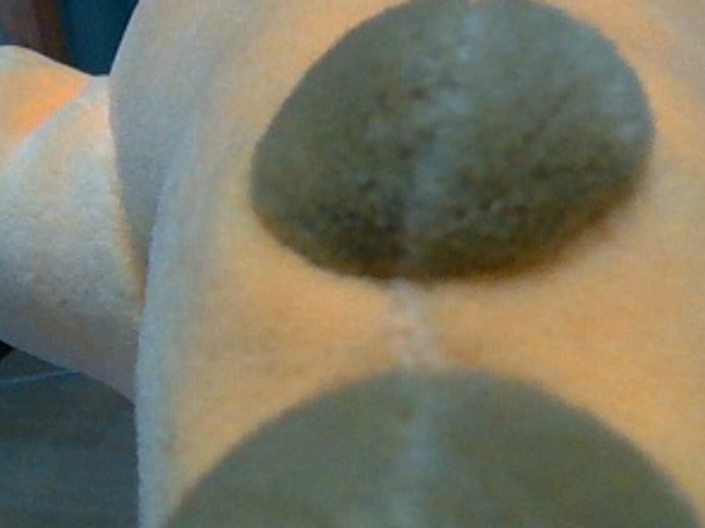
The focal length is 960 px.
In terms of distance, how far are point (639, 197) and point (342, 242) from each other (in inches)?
0.86

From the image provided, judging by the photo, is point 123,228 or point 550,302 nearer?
point 550,302

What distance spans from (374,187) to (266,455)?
21 mm

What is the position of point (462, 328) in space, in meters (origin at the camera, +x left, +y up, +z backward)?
(-0.008, -0.005, -0.067)

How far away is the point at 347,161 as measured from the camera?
0.070 metres

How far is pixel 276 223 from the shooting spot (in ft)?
0.242

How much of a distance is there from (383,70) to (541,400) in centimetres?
2.6

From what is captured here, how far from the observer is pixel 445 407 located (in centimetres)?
6.5

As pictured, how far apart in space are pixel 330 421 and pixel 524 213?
0.065 feet

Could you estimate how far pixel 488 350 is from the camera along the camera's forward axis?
6.7cm

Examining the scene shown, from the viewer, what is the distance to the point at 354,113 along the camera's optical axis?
0.234 feet

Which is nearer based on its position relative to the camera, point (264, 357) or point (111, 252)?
point (264, 357)

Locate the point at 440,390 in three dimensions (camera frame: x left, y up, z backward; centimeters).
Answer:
(-0.6, -0.9, -6.6)

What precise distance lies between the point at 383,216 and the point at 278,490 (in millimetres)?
21

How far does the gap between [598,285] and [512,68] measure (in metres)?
0.017

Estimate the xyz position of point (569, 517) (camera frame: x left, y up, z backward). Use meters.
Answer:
(-0.014, -0.016, -0.061)

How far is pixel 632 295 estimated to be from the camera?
6.7cm

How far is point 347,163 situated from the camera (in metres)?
0.070

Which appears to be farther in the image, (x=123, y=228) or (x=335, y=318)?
(x=123, y=228)

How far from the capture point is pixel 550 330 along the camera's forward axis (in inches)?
2.63

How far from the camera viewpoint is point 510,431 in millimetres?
64
